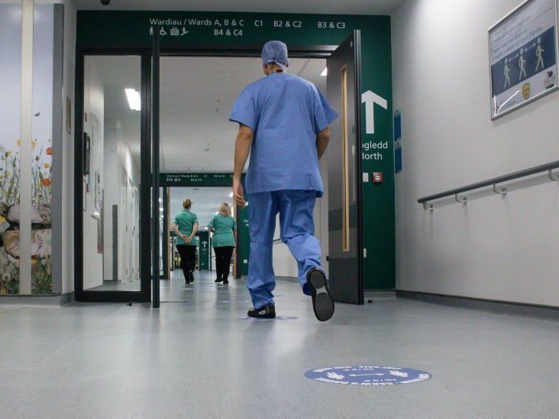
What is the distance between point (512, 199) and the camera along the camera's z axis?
3.69m

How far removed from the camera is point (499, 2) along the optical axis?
12.8 ft

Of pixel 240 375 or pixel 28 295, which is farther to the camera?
pixel 28 295

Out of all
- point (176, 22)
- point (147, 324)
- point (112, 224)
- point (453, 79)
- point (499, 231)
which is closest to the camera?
point (147, 324)

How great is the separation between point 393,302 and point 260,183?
6.83 feet

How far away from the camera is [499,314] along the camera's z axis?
12.1ft

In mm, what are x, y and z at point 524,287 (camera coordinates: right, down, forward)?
(1367, 435, 3521)

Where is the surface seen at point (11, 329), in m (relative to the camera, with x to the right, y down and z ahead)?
(-1.23, 0.55, 2.98)

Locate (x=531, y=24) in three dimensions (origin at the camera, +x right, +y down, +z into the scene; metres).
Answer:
(1.39, -1.03, 3.48)

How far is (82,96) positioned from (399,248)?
306 cm

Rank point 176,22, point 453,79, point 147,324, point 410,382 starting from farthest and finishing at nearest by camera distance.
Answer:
1. point 176,22
2. point 453,79
3. point 147,324
4. point 410,382

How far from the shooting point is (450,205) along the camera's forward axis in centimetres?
463

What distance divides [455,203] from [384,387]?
10.6 feet

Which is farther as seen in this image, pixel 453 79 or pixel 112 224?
pixel 112 224

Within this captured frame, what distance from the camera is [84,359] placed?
2009 mm

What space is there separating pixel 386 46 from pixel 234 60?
76.4 inches

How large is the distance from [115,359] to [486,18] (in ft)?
10.8

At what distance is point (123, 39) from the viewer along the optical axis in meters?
5.72

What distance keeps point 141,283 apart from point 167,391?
11.9 feet

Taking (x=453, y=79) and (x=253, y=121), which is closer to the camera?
(x=253, y=121)

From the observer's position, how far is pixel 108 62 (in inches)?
274

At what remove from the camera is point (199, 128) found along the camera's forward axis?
1091 centimetres

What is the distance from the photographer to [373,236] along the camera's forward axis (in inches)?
231
